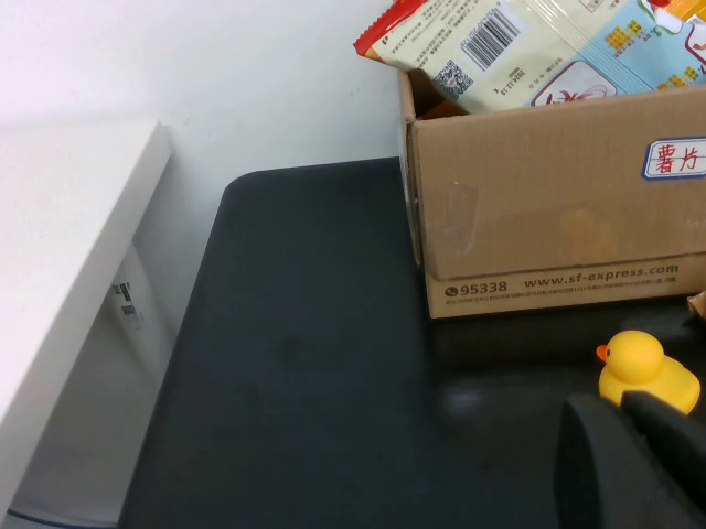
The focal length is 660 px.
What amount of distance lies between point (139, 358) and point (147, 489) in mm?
383

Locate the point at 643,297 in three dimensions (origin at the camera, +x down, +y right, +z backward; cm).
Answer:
(1.5, 19.0, -43.4)

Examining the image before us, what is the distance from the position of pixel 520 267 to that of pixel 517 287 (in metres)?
0.017

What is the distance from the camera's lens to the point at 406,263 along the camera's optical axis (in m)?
0.503

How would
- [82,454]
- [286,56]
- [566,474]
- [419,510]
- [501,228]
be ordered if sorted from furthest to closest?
[82,454]
[286,56]
[501,228]
[419,510]
[566,474]

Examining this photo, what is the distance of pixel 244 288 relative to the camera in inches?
19.96

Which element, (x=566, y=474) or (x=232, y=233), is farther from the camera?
(x=232, y=233)

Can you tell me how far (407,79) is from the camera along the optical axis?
1.291ft

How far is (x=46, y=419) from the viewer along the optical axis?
1.414 ft

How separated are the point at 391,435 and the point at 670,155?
219 mm

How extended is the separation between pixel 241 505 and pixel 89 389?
1.373 feet

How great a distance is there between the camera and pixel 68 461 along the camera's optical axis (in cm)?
68.4

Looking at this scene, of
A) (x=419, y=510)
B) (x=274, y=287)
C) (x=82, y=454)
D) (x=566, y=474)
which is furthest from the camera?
(x=82, y=454)

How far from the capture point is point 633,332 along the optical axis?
0.380 m

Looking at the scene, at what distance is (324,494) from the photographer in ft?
1.164

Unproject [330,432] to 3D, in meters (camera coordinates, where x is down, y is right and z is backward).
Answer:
(0.092, -0.011, -0.386)

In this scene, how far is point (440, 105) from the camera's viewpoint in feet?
1.386

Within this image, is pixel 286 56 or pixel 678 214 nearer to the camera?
pixel 678 214

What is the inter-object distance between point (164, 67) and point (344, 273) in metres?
0.281

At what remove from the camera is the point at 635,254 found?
1.350ft

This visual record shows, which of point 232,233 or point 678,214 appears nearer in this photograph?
point 678,214

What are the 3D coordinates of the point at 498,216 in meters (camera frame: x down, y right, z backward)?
(-0.034, 0.088, -0.392)

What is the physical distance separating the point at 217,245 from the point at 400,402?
0.785ft
